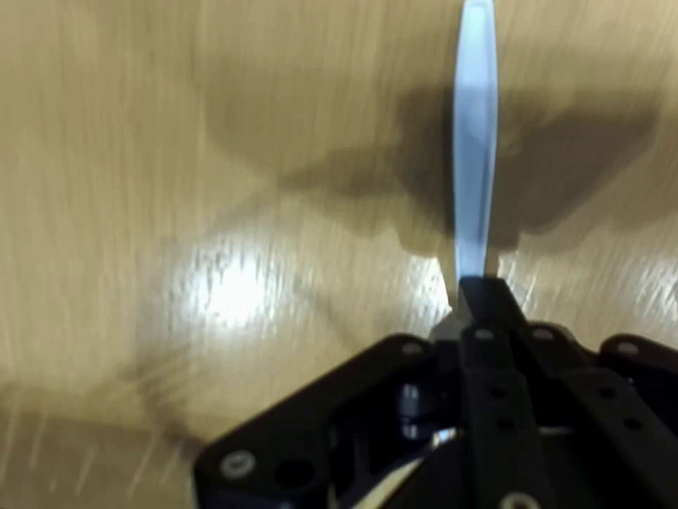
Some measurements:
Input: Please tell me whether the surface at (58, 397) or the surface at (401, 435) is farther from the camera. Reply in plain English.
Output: The more distant is the surface at (58, 397).
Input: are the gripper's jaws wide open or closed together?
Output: closed together
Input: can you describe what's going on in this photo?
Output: a black gripper is at the end of a pale, plastic-looking object over a light brown wood-look surface. there are bright reflections and soft shadows on the surface, and the picture is a bit blurry.
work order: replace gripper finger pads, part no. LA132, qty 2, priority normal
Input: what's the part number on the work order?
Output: LA132
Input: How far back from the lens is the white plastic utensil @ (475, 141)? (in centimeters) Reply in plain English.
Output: The white plastic utensil @ (475, 141) sits about 14.5cm away.
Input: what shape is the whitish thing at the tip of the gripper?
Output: long and thin, a narrow strip
